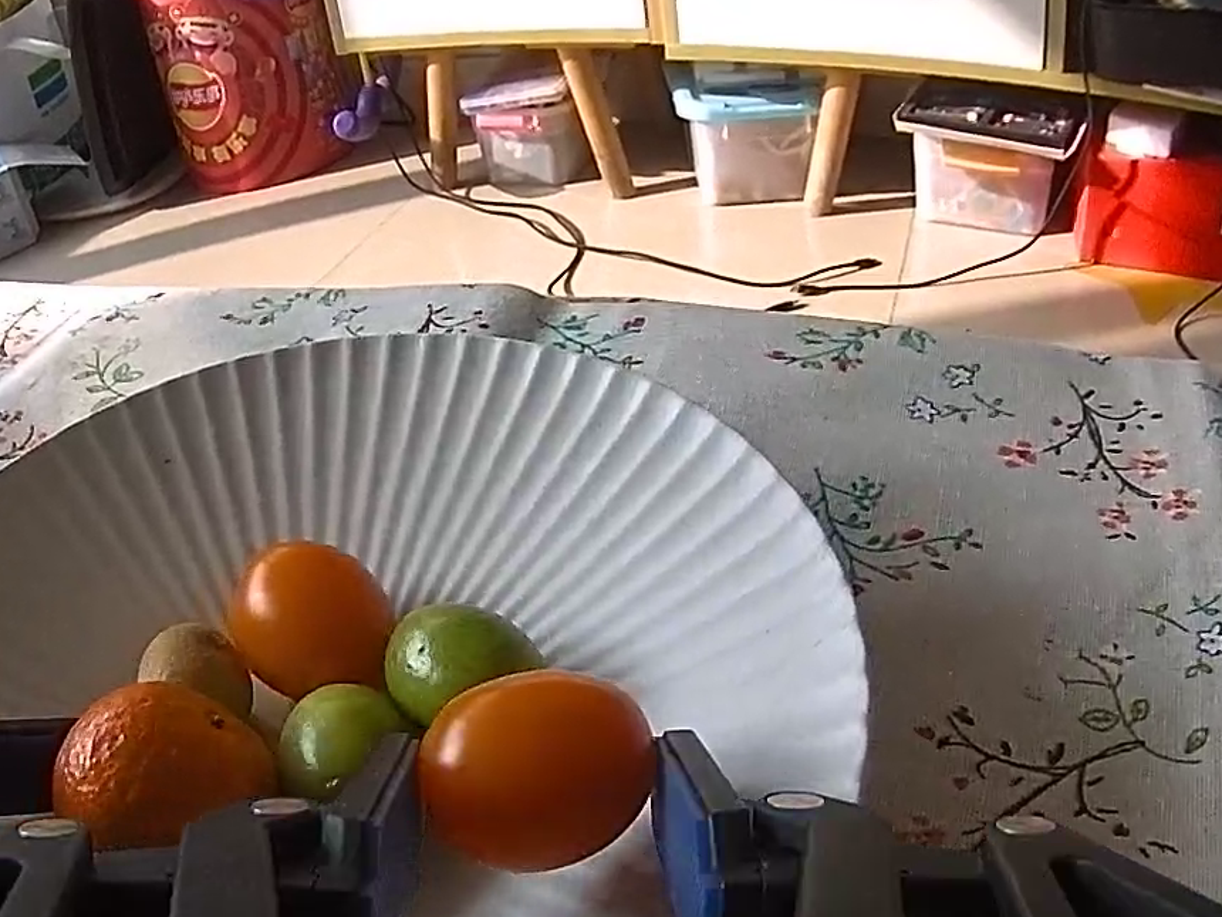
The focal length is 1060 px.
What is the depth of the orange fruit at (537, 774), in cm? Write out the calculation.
Actual size ≈ 2.7 cm
Edges: (521, 673), (553, 868)
Apparent size = √((553 - 521)² + (868 - 673)²) = 198 px
Depth = focal length × actual size / apparent size = 1060 × 2.7 / 198 = 14.5 cm
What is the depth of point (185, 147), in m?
1.30
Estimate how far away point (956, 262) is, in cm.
95.6
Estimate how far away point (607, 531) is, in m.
0.21
